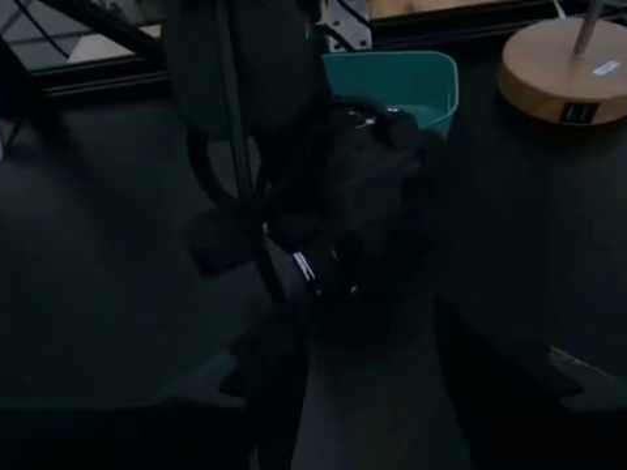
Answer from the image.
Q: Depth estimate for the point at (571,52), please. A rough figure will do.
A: It's roughly 405 millimetres from the lens.
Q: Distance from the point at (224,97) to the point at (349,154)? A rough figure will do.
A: Around 76 millimetres, point to point.
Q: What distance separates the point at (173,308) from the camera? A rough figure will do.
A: Close to 344 millimetres.
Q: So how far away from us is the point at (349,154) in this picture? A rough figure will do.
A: 227 millimetres.
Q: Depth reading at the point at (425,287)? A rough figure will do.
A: Approximately 320 millimetres.
